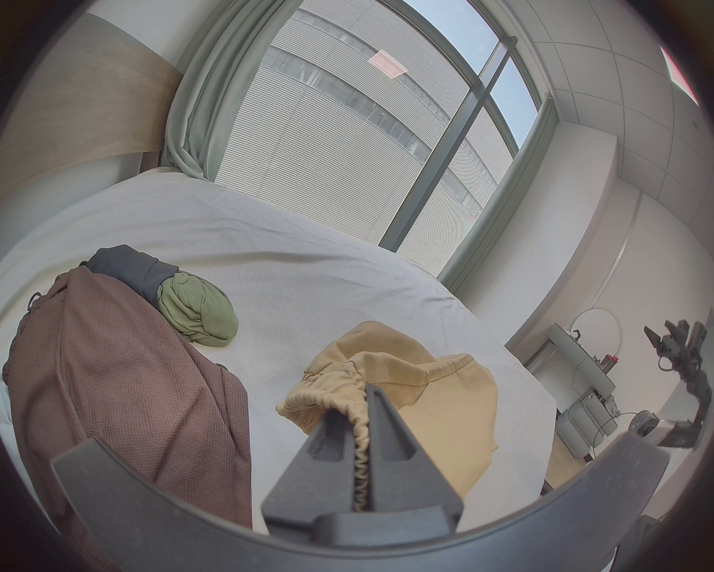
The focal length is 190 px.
Q1. The spot at pixel (276, 427) vs the spot at pixel (362, 291), which is nearer the lens? Reply in plain English.
A1. the spot at pixel (276, 427)

Q2. Tell me whether the spot at pixel (514, 291) is closer to the camera than the spot at pixel (279, 383). Reply YES or NO.
A2. NO

Q3. Is the spot at pixel (496, 173) nearer than 3 feet to the camera or not? Reply YES or NO.
A3. NO

Q4. Can you tell how far the spot at pixel (533, 298) is from the camera? Reply in plain English.
A4. It's roughly 4.8 feet from the lens.

Q5. What is the distance between the camera and the spot at pixel (430, 211)? Reply in plain English.
A5. About 4.8 feet from the camera.

Q6. Could you work out the distance between the spot at pixel (279, 383) and the spot at pixel (496, 173)? Reply in plain English.
A6. Close to 7.5 feet.

Q7. how far away is the spot at pixel (514, 291) from the spot at pixel (276, 427)
Reply in plain English.
A7. 7.2 feet

